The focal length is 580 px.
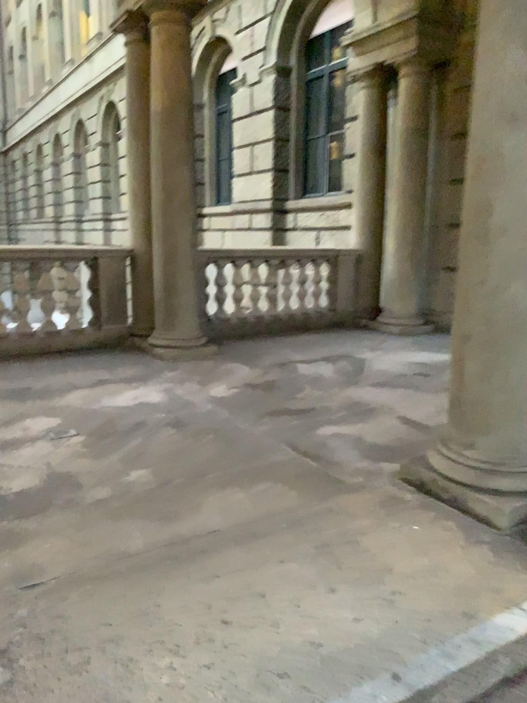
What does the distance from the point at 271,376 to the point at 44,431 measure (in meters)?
1.84

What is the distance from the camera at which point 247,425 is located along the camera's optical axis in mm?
3438

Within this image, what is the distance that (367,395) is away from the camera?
4.06 meters

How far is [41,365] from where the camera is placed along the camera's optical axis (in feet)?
15.9

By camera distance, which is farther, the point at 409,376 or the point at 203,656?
the point at 409,376

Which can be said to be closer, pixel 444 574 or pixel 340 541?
pixel 444 574

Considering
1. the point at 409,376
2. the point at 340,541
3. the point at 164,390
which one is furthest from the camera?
the point at 409,376

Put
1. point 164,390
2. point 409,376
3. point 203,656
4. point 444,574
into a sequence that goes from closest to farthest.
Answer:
1. point 203,656
2. point 444,574
3. point 164,390
4. point 409,376

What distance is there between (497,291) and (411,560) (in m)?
1.08

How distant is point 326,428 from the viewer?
341 cm

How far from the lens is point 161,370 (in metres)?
4.75

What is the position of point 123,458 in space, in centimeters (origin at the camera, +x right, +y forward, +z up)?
(-69, 292, -57)

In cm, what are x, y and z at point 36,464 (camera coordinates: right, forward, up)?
(-110, 283, -58)

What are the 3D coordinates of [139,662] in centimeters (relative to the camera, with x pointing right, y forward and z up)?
(-33, 155, -85)

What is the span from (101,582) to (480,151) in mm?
2102

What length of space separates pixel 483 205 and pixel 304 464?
1.44 meters

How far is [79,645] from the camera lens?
5.26ft

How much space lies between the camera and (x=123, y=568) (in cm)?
197

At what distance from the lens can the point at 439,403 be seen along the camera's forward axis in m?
3.91

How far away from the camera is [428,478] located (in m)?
2.67

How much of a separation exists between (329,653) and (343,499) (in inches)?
37.1

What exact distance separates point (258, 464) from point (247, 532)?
2.21 feet

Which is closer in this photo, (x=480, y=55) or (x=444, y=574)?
(x=444, y=574)
